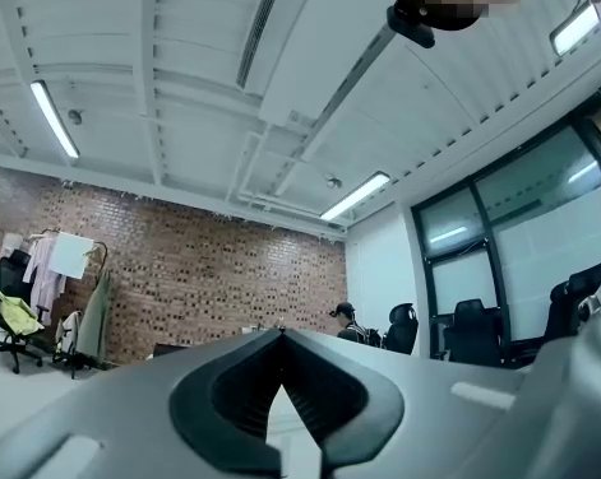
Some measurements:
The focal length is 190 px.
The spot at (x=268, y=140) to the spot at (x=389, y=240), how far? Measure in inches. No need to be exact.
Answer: 87 inches.
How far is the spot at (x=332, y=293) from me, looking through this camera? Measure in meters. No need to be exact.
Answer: 3.24 meters.
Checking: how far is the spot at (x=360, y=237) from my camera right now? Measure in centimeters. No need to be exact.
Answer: 339 centimeters.
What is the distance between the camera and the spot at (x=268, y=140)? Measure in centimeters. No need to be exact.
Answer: 206 centimeters.
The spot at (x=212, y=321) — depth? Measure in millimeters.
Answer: 2208 millimeters.
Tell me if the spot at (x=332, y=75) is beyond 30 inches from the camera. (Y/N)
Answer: Y.
